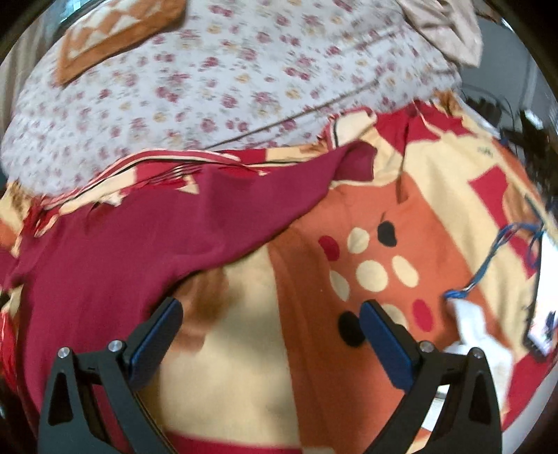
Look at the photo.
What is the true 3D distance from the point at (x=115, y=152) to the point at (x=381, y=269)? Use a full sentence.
In the real scene, the point at (x=115, y=152) and the point at (x=381, y=269) are separated by 518 millimetres, point to point.
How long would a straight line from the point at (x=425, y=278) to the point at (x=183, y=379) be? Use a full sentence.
The estimated distance from the point at (x=183, y=379) to the point at (x=425, y=278) is 251 millimetres.
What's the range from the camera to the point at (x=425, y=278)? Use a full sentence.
Seen from the camera, the point at (x=425, y=278) lies at a depth of 175 millimetres.
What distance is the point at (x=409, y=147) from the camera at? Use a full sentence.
The point at (x=409, y=147) appears at a camera distance of 239 millimetres.
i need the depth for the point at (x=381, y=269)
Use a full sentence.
The camera sees the point at (x=381, y=269) at a depth of 189 millimetres.
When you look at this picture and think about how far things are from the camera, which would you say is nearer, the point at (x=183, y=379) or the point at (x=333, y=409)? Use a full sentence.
Of the point at (x=183, y=379) and the point at (x=333, y=409), the shallower in depth is the point at (x=333, y=409).
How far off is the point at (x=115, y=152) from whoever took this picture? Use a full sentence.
Seen from the camera, the point at (x=115, y=152) lies at a depth of 346 millimetres.
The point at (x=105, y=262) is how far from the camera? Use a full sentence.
The image puts the point at (x=105, y=262) at a depth of 218 millimetres.
